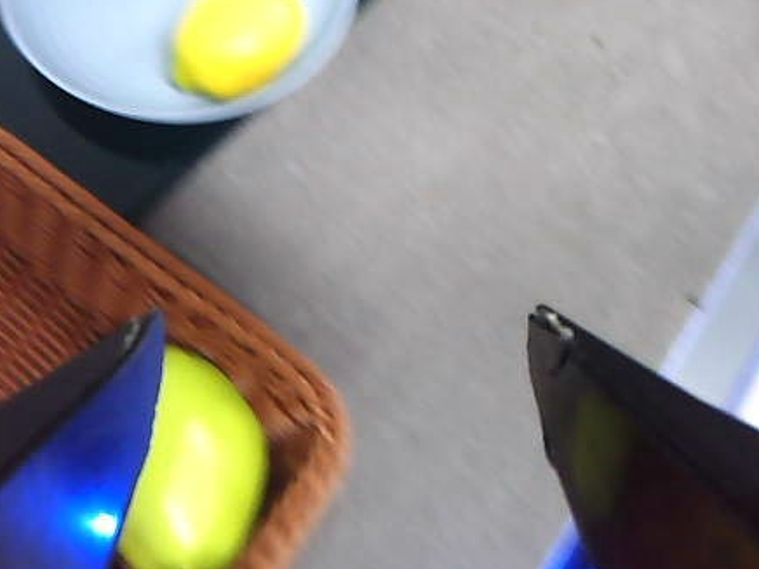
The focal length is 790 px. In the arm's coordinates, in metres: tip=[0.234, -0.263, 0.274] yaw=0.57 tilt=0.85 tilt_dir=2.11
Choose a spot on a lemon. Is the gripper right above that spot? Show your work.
Lemon: pixel (241, 33)
Spot straight below the gripper: (333, 507)
Offset right in the picture ≈ -0.049 m
Offset up in the picture ≈ 0.219 m
Picture right, in the arm's axes = (cos(yaw), sin(yaw)) = (cos(0.57), sin(0.57)) = (0.842, 0.540)
Picture up, in the arm's axes = (-sin(yaw), cos(yaw)) = (-0.540, 0.842)
Move = offset right * picture right + offset up * picture up = -0.049 * (0.842, 0.540) + 0.219 * (-0.540, 0.842) = (-0.160, 0.158) m
Target = tip + move = (0.234, -0.263) + (-0.160, 0.158) = (0.074, -0.105) m
Length of the move = sqrt((-0.160)^2 + 0.158^2) = 0.225 m
Lined up (within 0.02 m)? 0.225 >= 0.02, so no
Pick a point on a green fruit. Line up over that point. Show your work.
Green fruit: pixel (202, 479)
Spot straight below the gripper: (333, 507)
Offset right in the picture ≈ -0.016 m
Offset up in the picture ≈ -0.029 m (measured parallel to the ground, though from here the point appears above the landing spot)
Picture right, in the arm's axes = (cos(yaw), sin(yaw)) = (cos(0.57), sin(0.57)) = (0.842, 0.540)
Picture up, in the arm's axes = (-sin(yaw), cos(yaw)) = (-0.540, 0.842)
Move = offset right * picture right + offset up * picture up = -0.016 * (0.842, 0.540) + (-0.029) * (-0.540, 0.842) = (0.002, -0.033) m
Target = tip + move = (0.234, -0.263) + (0.002, -0.033) = (0.236, -0.296) m
Length of the move = sqrt(0.002^2 + (-0.033)^2) = 0.033 m
Already lined up (within 0.02 m)? 0.033 >= 0.02, so no
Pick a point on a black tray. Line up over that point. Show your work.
Black tray: pixel (120, 157)
Spot straight below the gripper: (333, 507)
Offset right in the picture ≈ -0.117 m
Offset up in the picture ≈ 0.173 m
Picture right, in the arm's axes = (cos(yaw), sin(yaw)) = (cos(0.57), sin(0.57)) = (0.842, 0.540)
Picture up, in the arm's axes = (-sin(yaw), cos(yaw)) = (-0.540, 0.842)
Move = offset right * picture right + offset up * picture up = -0.117 * (0.842, 0.540) + 0.173 * (-0.540, 0.842) = (-0.192, 0.082) m
Target = tip + move = (0.234, -0.263) + (-0.192, 0.082) = (0.042, -0.181) m
Length of the move = sqrt((-0.192)^2 + 0.082^2) = 0.209 m
Already lined up (within 0.02 m)? 0.209 >= 0.02, so no
